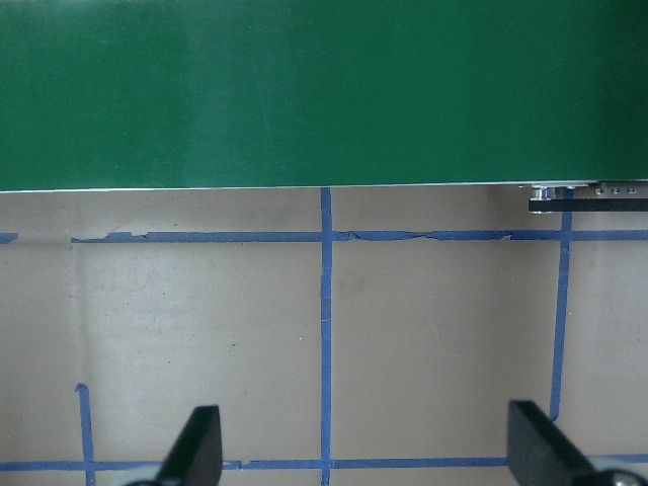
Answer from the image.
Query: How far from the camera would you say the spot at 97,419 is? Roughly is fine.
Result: About 486 millimeters
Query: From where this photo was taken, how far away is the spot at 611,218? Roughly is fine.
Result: About 467 millimeters
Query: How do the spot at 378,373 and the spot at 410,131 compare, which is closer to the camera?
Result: The spot at 410,131
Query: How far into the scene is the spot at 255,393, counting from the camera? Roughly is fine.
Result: About 486 millimeters
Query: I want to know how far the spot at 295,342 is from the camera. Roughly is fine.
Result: About 479 millimeters
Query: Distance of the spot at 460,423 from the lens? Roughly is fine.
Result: About 493 millimeters
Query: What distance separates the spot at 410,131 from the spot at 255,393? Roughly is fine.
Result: About 302 millimeters
